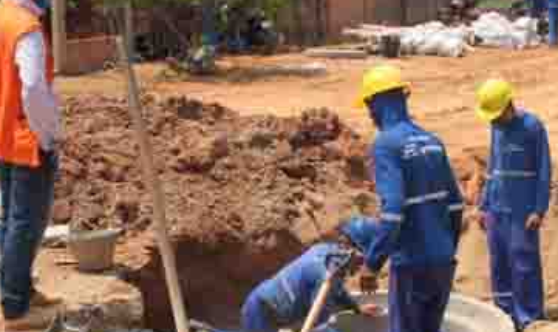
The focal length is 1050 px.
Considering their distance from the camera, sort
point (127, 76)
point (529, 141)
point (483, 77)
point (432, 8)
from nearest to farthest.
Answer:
point (127, 76)
point (529, 141)
point (483, 77)
point (432, 8)

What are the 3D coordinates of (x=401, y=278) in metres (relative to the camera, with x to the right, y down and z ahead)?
(0.59, 0.54, 5.11)

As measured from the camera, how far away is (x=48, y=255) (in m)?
6.22

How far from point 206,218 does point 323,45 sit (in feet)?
59.4

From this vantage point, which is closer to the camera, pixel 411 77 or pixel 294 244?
pixel 294 244

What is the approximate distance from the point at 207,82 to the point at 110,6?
2087mm

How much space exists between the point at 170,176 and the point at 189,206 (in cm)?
31

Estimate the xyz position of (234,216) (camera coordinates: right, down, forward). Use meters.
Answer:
(-0.34, 0.38, 7.85)

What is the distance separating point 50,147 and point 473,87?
12474mm

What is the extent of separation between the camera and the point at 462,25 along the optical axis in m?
26.3

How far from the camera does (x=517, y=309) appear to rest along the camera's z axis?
6195 millimetres

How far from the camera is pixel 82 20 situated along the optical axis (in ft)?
74.5

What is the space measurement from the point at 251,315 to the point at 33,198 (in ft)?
4.96

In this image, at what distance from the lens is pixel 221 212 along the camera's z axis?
7.79 metres

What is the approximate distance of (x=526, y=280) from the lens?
613 cm

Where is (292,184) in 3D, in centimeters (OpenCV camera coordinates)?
(11, 15, 844)

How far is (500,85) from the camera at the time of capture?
19.5ft

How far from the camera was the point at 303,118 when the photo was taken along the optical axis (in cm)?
918

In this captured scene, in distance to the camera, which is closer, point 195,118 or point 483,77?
point 195,118

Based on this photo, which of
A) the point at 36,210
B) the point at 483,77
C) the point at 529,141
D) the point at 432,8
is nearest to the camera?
the point at 36,210

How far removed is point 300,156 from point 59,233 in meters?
2.81

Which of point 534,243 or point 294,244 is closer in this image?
point 534,243

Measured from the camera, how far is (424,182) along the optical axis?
487cm
